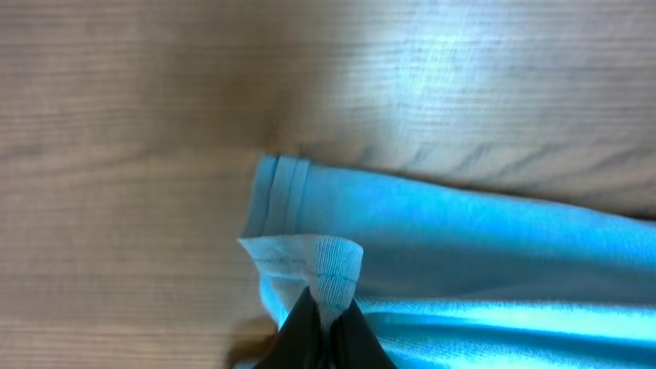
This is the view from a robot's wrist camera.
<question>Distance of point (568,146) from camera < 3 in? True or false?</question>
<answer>false</answer>
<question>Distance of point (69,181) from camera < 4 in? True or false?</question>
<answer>false</answer>
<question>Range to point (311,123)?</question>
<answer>around 6.9 in</answer>
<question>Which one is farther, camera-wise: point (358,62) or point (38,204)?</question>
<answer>point (38,204)</answer>
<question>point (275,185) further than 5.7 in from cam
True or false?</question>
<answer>true</answer>
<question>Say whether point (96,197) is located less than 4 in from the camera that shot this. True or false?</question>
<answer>false</answer>
